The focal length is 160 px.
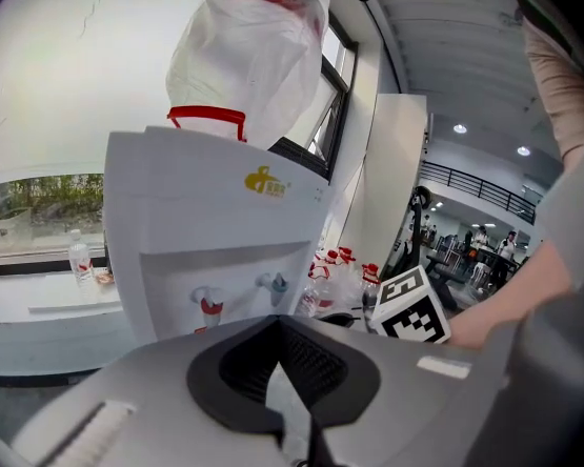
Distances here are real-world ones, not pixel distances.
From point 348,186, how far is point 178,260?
1362mm

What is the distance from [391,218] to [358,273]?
1.658 ft

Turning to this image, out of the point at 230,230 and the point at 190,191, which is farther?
the point at 230,230

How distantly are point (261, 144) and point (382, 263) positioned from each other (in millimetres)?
1218

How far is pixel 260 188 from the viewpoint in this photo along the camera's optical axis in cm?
16.4

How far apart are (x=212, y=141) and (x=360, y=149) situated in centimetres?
140.3

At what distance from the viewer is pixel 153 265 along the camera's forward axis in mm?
115

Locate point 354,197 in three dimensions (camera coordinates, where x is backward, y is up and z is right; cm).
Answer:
(-126.4, 30.1, 51.3)

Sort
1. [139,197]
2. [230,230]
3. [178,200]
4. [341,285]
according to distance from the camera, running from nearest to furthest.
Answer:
[139,197] → [178,200] → [230,230] → [341,285]

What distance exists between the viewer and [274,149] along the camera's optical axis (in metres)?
0.900

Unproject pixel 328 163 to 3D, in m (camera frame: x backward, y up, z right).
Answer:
(-1.356, 0.627, 0.334)

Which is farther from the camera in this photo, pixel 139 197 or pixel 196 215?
pixel 196 215

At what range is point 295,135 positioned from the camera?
118.9 cm

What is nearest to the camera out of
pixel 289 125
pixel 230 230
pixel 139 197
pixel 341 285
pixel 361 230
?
pixel 139 197

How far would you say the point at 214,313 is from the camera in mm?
153

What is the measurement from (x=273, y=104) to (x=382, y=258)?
1.239 m

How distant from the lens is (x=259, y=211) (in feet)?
0.571

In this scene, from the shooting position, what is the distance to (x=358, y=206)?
1.244 meters

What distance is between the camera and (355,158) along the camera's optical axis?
48.70 inches

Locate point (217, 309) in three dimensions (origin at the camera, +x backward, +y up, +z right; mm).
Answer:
(-154, -85, -82)

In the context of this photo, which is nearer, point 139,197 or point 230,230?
point 139,197

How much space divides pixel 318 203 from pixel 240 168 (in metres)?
0.142

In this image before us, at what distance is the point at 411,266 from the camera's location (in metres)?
1.086
